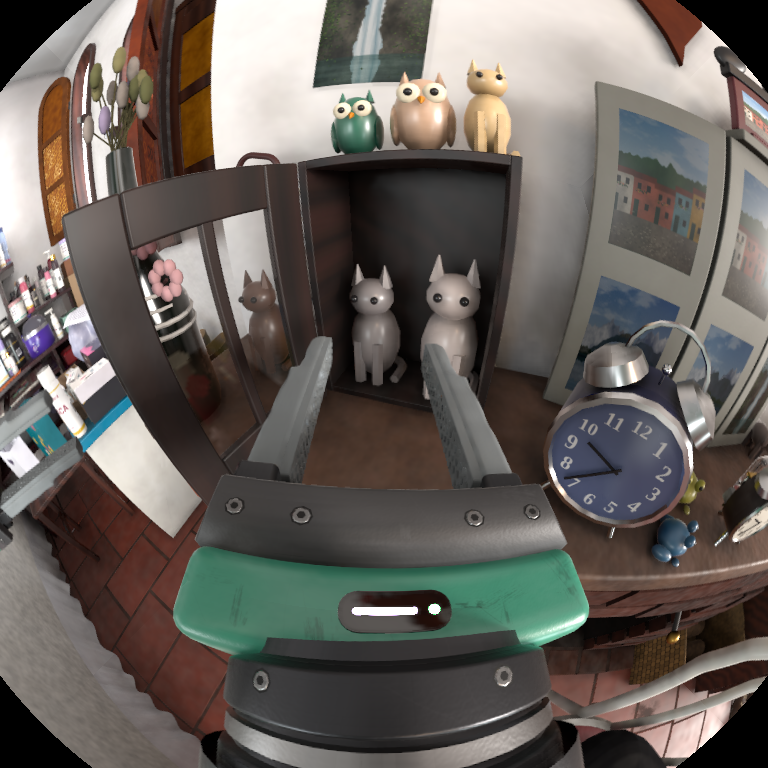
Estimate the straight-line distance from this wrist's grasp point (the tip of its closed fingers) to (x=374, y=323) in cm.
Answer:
12.0

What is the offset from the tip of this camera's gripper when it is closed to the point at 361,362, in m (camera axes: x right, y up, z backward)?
(-0.020, 0.005, -0.136)

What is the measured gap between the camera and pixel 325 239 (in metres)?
0.24

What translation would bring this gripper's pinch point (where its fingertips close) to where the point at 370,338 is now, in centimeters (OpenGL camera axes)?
(-1.0, 2.7, -11.7)

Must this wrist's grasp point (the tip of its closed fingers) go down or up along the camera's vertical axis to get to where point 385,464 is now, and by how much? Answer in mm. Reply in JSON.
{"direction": "down", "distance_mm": 87}

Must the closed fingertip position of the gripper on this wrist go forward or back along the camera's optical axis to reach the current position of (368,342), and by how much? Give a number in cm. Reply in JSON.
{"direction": "forward", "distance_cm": 11.8}

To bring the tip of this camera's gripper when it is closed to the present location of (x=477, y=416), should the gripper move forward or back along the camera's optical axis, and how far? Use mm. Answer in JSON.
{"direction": "back", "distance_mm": 61}

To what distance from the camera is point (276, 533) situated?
50mm

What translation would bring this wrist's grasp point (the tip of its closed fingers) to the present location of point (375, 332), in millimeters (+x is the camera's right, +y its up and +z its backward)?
(-5, 33, -115)

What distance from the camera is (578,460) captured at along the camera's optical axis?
0.534 feet

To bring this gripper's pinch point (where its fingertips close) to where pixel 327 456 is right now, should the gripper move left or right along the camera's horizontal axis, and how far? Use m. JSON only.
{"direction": "left", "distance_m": 0.046}

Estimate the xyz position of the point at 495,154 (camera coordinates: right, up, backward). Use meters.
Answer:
(0.072, 0.149, -0.137)

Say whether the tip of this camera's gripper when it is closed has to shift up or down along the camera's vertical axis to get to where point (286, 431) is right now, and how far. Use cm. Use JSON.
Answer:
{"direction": "down", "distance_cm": 3.3}

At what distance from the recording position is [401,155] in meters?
0.16

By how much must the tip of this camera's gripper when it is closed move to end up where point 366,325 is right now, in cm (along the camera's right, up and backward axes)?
(-1.3, 3.9, -11.3)

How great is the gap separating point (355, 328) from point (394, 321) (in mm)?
41

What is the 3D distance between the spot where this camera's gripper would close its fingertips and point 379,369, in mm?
133

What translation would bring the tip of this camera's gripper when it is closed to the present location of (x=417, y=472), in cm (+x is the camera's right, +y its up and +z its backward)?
(3.2, -9.2, -6.6)

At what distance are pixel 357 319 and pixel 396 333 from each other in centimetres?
4.3

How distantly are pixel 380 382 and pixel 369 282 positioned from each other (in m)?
0.11
